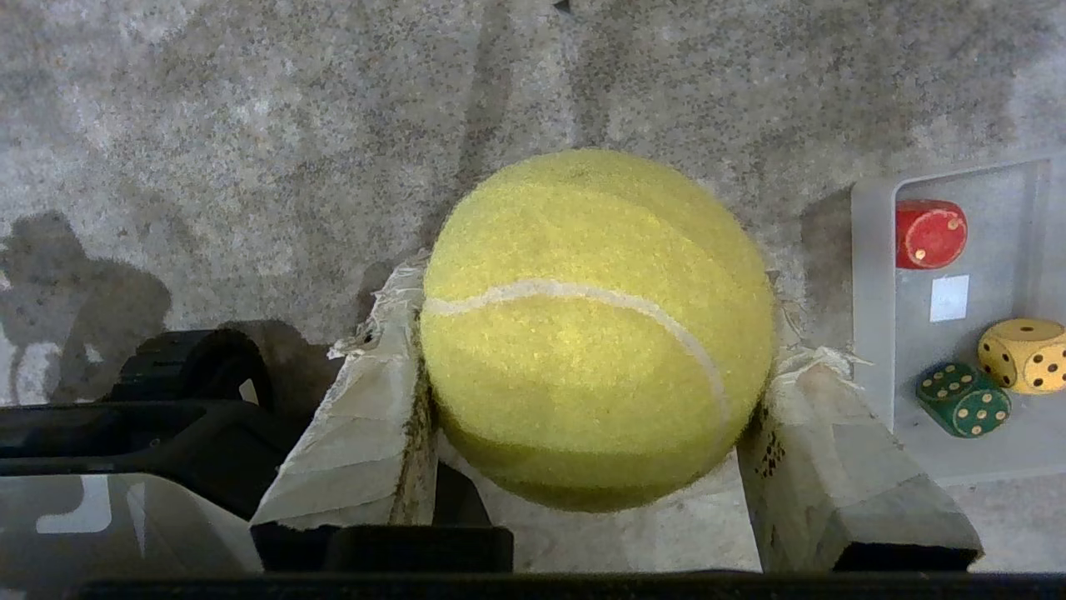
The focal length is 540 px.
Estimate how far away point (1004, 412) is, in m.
0.452
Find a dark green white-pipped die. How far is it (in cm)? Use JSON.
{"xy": [963, 399], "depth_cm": 45.1}
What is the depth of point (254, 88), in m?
0.456
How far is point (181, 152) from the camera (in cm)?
47.6
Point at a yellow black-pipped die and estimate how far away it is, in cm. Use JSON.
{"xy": [1024, 355], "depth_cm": 43.9}
